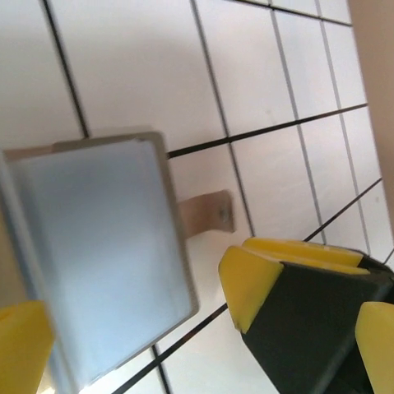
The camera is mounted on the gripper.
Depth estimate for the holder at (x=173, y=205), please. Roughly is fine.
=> Around 177 mm
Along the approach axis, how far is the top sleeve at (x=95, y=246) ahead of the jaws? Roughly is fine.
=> Around 46 mm
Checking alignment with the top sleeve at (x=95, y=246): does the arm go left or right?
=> Left
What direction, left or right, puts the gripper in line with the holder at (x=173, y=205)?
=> Left
